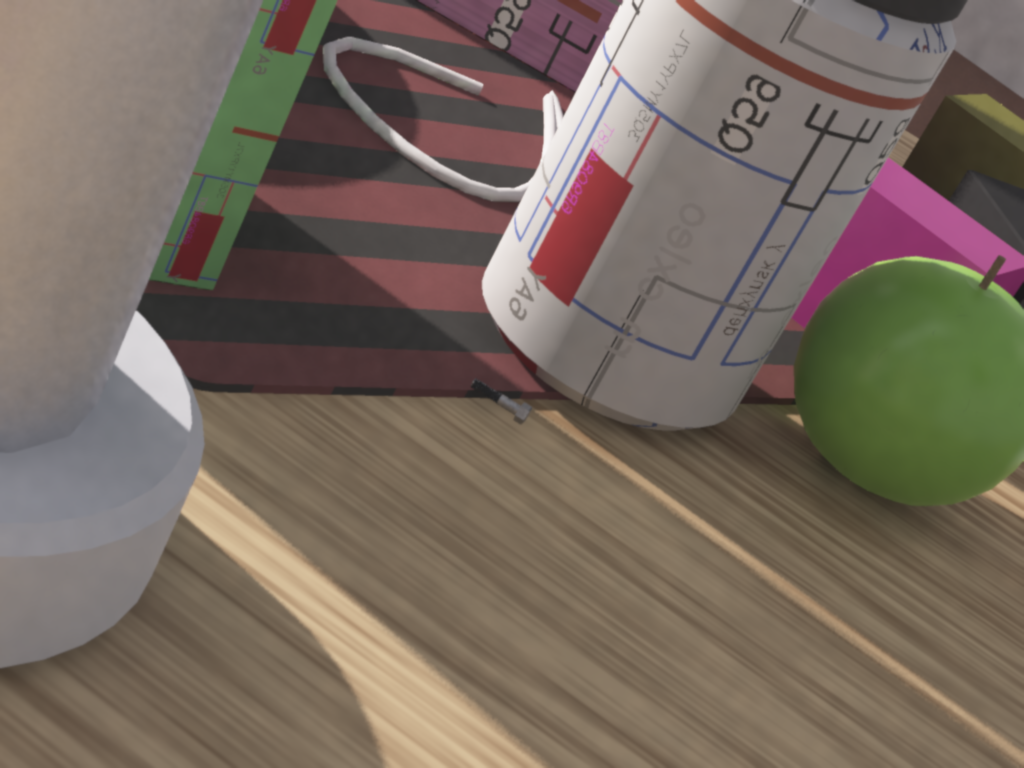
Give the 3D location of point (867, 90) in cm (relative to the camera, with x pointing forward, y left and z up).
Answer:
(47.7, -8.6, 7.1)

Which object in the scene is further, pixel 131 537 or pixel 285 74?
pixel 285 74

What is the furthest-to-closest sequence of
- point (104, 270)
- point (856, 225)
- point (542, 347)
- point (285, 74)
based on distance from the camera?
point (856, 225), point (542, 347), point (285, 74), point (104, 270)

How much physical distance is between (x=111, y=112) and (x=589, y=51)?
41.3 centimetres

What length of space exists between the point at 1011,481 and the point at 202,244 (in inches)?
10.77

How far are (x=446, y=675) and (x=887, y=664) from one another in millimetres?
134

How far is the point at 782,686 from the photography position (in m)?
0.463

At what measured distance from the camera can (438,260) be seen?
0.560 metres

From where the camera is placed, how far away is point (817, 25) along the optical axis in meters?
0.466

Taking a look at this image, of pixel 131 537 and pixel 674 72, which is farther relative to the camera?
pixel 674 72

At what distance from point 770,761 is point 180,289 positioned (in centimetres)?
18.2

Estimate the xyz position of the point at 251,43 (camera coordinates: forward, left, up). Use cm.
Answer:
(45.1, 6.0, 7.8)

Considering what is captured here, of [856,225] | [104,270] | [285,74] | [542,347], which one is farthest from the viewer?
[856,225]

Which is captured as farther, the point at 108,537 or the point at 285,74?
the point at 285,74

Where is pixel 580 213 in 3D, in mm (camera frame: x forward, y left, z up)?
(506, -18, 44)

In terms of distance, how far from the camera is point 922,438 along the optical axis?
20.78 inches

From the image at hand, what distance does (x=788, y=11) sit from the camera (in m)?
0.465

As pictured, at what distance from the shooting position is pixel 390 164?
59.9 centimetres

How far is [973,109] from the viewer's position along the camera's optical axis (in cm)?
72.9

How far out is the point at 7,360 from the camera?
0.337 metres

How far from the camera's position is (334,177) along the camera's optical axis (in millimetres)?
575

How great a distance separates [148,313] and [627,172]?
0.124m

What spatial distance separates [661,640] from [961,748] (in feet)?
0.266
